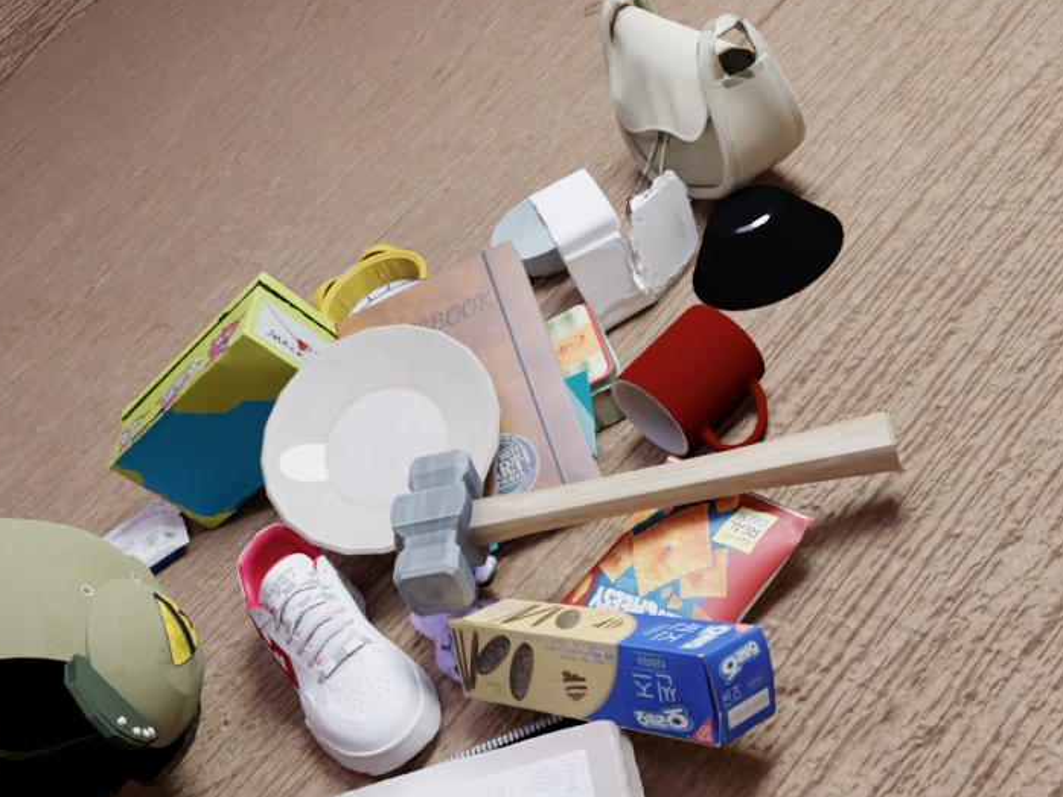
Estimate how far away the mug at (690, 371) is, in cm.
99.2
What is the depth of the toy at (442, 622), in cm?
97.1
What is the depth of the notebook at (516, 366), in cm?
106.5
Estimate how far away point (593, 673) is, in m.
0.81
